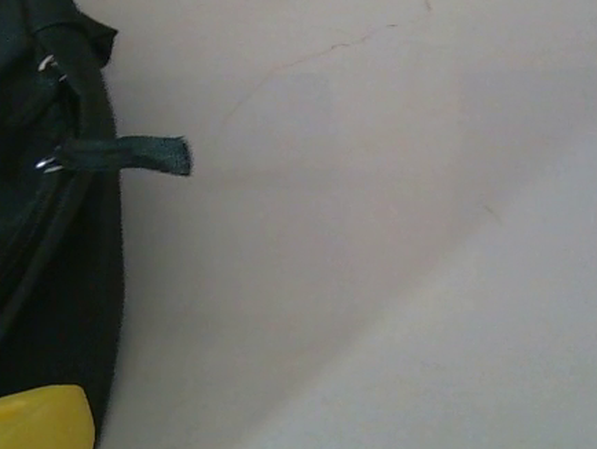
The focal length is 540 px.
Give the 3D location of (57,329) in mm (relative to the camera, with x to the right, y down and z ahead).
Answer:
(-68, 30, 159)

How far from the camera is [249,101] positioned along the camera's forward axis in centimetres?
28.0

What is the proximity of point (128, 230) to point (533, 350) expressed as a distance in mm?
164

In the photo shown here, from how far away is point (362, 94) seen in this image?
27.1 cm

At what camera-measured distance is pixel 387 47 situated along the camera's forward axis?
0.298m

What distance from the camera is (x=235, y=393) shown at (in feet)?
0.582

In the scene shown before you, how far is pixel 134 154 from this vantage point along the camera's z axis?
0.475ft

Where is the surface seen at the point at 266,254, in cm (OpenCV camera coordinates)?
(-1.2, 1.2, 21.3)

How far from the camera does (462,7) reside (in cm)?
31.8

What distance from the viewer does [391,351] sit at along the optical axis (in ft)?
0.583

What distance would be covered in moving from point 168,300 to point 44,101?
8.1 centimetres

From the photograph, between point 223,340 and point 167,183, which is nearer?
point 223,340

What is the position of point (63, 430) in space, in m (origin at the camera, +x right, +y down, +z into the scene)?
(-0.038, 0.033, 0.091)

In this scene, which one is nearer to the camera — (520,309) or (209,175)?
(520,309)

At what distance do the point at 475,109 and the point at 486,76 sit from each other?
0.096ft

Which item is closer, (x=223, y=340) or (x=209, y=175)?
(x=223, y=340)

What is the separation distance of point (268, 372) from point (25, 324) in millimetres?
73

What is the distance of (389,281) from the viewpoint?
19.6 cm

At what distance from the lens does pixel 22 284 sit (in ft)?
0.474

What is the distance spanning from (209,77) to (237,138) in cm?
5.8

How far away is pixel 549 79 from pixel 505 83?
0.90 inches
